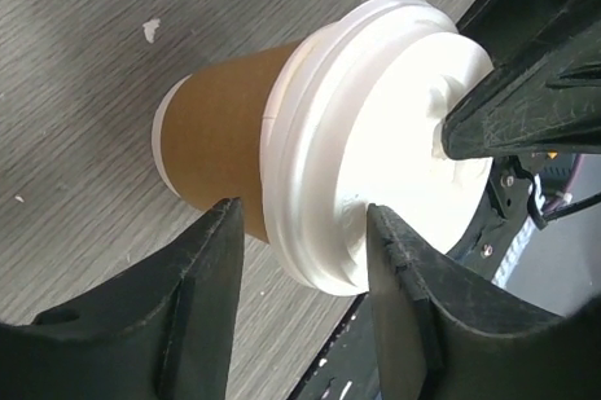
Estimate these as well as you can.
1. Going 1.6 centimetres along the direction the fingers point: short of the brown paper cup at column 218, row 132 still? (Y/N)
Y
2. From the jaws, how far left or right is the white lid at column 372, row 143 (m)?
0.018 to the right
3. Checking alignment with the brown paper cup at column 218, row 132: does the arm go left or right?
left
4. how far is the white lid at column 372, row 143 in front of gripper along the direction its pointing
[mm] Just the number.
10
